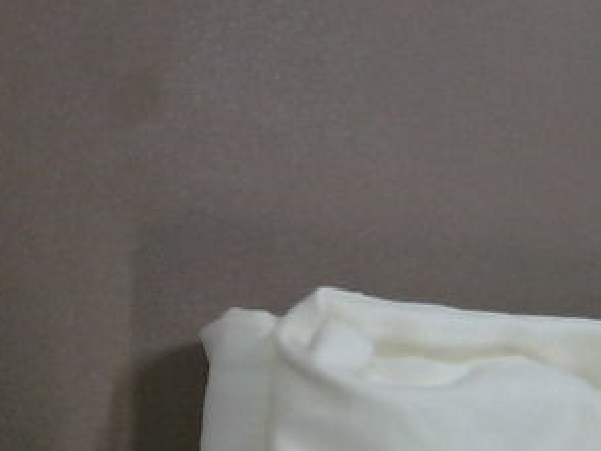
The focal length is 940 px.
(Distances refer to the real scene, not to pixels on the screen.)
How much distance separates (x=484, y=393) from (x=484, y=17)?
0.099m

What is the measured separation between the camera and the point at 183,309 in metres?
0.187

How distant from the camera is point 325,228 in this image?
0.210m

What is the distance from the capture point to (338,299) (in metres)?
0.198

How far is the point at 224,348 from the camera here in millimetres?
184

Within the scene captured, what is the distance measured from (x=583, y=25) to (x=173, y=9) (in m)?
0.126

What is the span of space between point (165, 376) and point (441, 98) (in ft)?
0.329

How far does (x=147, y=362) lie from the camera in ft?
0.595

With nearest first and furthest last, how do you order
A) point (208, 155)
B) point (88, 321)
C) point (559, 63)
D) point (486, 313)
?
1. point (88, 321)
2. point (208, 155)
3. point (486, 313)
4. point (559, 63)

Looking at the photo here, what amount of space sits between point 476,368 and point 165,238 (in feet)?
0.249

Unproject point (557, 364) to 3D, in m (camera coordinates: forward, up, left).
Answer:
(0.226, -0.033, -0.061)

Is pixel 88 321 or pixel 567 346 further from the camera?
pixel 567 346

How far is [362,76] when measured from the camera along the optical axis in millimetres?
223

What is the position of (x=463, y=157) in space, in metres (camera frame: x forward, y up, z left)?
(0.237, 0.016, -0.040)

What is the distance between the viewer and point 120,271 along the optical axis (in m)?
0.182

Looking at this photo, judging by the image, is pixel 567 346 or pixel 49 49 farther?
pixel 567 346

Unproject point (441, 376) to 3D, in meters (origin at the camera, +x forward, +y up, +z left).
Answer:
(0.206, -0.033, -0.031)

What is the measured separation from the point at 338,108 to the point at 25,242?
8.0 cm

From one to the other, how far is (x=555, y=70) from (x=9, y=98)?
149 mm

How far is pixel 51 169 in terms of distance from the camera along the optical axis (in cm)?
17.9

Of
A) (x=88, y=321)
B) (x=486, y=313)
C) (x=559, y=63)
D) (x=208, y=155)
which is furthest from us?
(x=559, y=63)

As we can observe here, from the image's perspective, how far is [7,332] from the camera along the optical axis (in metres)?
0.168

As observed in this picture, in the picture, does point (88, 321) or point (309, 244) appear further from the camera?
point (309, 244)
